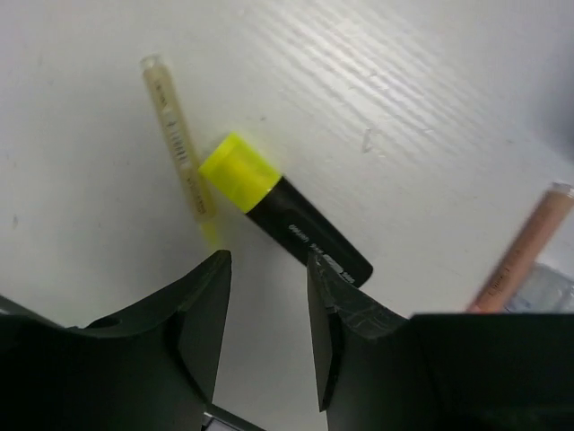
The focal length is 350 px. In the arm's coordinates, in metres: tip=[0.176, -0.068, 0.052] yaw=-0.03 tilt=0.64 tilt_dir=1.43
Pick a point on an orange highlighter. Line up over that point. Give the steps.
Orange highlighter: pixel (557, 202)
Going straight down, the gripper lands at: (265, 236)
Gap right in the image ≈ 0.156 m
Gap up in the image ≈ 0.016 m
Image right, in the arm's axes = (cos(yaw), sin(yaw)) = (cos(-0.03), sin(-0.03)) = (1.000, -0.030)
Image up, in the arm's axes = (-sin(yaw), cos(yaw)) = (0.030, 1.000)
Move = gap right × image right + gap up × image up = 0.156 × (1.000, -0.030) + 0.016 × (0.030, 1.000) = (0.156, 0.011) m
Target = tip + move = (0.176, -0.068) + (0.156, 0.011) = (0.332, -0.057) m
Length of the move = √(0.156² + 0.011²) = 0.156 m
Already lined up (within 0.02 m)? 0.156 ≥ 0.02, so no
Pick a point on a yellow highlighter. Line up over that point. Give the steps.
Yellow highlighter: pixel (156, 72)
Going straight down, the gripper lands at: (265, 236)
Gap right in the image ≈ -0.048 m
Gap up in the image ≈ 0.079 m
Image right, in the arm's axes = (cos(yaw), sin(yaw)) = (cos(-0.03), sin(-0.03)) = (1.000, -0.030)
Image up, in the arm's axes = (-sin(yaw), cos(yaw)) = (0.030, 1.000)
Move = gap right × image right + gap up × image up = -0.048 × (1.000, -0.030) + 0.079 × (0.030, 1.000) = (-0.046, 0.080) m
Target = tip + move = (0.176, -0.068) + (-0.046, 0.080) = (0.130, 0.012) m
Length of the move = √((-0.046)² + 0.080²) = 0.092 m
Already lined up (within 0.02 m)? 0.092 ≥ 0.02, so no
